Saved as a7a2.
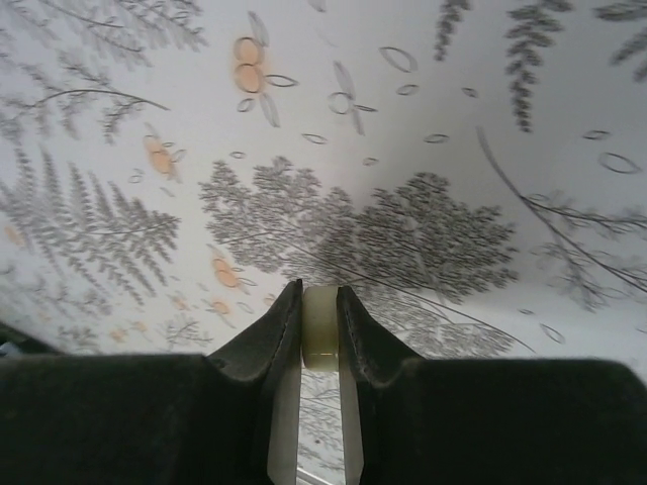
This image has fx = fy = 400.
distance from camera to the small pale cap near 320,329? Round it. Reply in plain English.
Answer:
Measured from the camera, the small pale cap near 320,329 is 13cm away.
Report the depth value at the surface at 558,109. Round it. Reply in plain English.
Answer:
From the look of it, the surface at 558,109 is 9cm from the camera.
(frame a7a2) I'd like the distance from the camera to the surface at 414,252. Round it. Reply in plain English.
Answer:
Relative to the camera, the surface at 414,252 sits at a depth of 13cm.
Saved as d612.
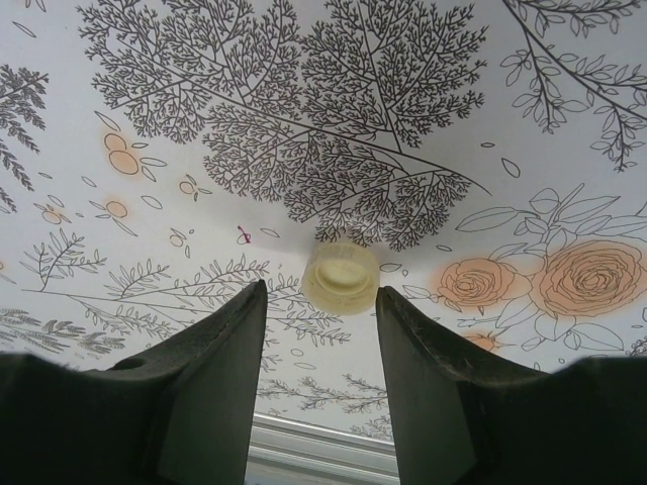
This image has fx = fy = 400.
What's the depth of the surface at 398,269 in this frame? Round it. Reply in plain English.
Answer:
The surface at 398,269 sits 16cm from the camera.
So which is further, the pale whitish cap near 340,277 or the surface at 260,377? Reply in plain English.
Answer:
Between the surface at 260,377 and the pale whitish cap near 340,277, the one that lies farther from the camera is the surface at 260,377.
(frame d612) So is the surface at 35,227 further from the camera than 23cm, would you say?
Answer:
No
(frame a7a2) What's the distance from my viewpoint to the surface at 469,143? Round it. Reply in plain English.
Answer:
The surface at 469,143 lies at roughly 11cm from the camera.
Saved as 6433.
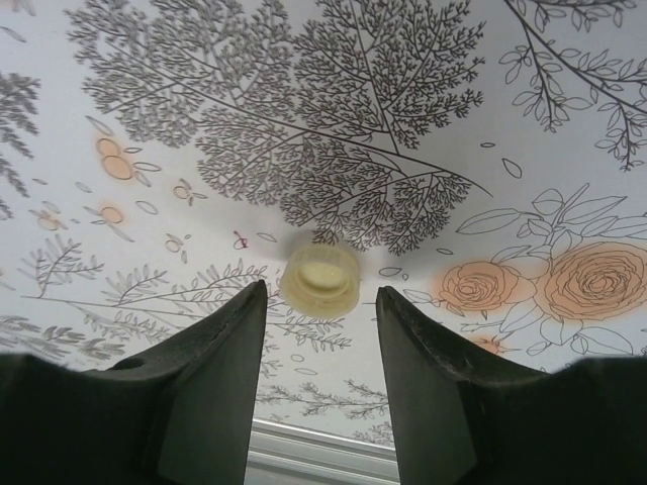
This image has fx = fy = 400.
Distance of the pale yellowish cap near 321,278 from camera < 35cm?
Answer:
Yes
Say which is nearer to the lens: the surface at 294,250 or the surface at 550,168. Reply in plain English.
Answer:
Of the surface at 550,168 and the surface at 294,250, the one nearer the lens is the surface at 550,168.
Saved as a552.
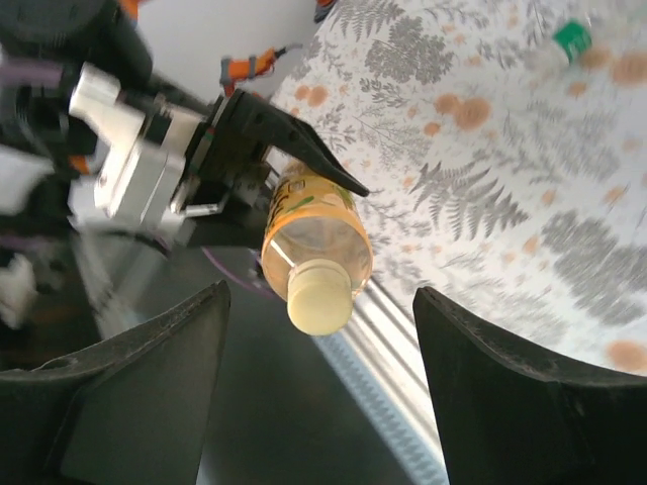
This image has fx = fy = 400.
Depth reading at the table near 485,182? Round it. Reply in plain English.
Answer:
Along the camera's viewing axis, the table near 485,182 is 50cm out.
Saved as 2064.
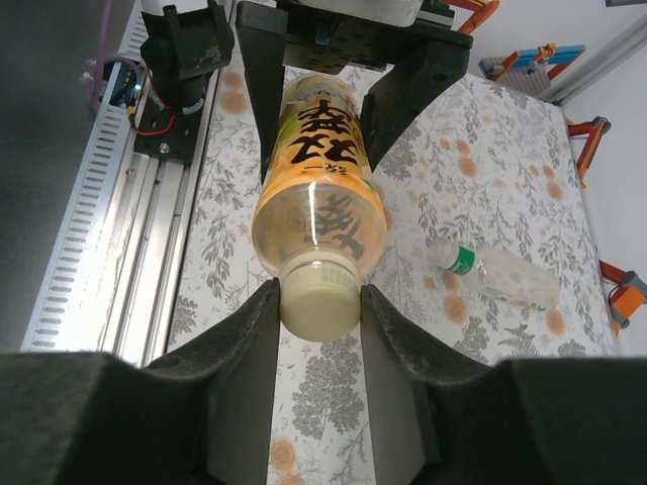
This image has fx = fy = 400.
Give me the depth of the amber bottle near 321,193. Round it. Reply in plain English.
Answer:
The camera's distance to the amber bottle near 321,193 comes out to 16cm.
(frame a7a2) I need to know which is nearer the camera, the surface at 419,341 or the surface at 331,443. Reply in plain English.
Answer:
Of the surface at 419,341 and the surface at 331,443, the one in front from the camera's view is the surface at 419,341.
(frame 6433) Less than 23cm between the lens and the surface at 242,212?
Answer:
Yes
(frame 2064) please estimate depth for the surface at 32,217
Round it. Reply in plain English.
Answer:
The surface at 32,217 has a depth from the camera of 42cm.
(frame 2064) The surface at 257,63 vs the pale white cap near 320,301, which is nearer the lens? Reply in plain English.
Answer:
Looking at the surface at 257,63 and the pale white cap near 320,301, what sits nearer the lens is the pale white cap near 320,301.
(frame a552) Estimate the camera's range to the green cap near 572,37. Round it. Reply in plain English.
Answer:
Looking through the camera, the green cap near 572,37 is about 43cm away.
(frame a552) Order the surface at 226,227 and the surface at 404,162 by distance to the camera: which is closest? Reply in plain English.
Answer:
The nearer to the camera, of the surface at 226,227 and the surface at 404,162, is the surface at 226,227.
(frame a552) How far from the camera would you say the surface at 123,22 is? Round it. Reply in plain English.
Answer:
The camera sees the surface at 123,22 at a depth of 23cm.
